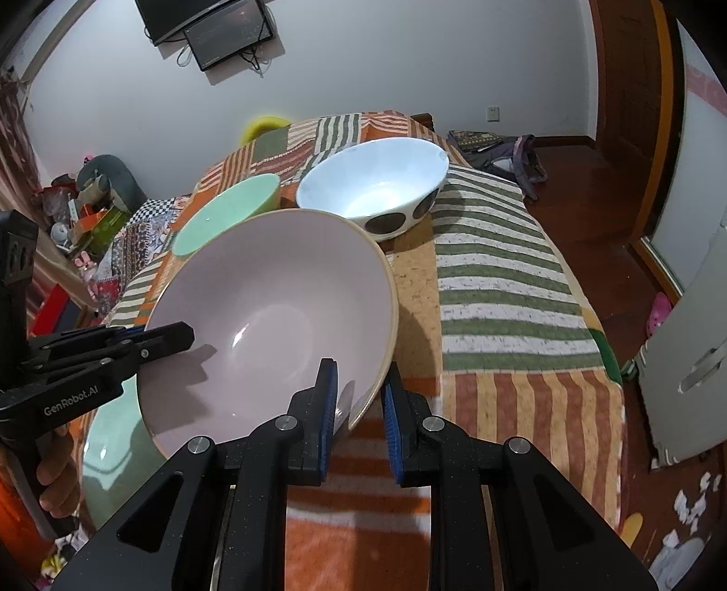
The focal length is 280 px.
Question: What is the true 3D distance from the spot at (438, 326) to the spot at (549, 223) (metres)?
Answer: ~1.215 metres

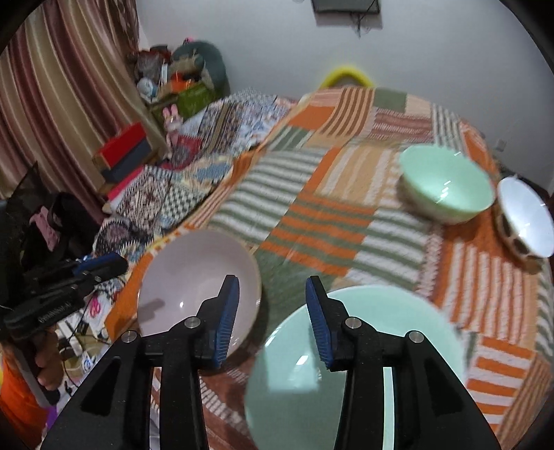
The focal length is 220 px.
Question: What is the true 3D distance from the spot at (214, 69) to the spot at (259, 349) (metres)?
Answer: ~1.679 metres

